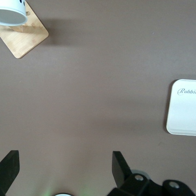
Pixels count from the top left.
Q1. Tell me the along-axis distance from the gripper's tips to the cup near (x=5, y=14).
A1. 21.1 cm

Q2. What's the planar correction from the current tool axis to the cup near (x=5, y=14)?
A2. 14.8 cm to the left, 23.6 cm up

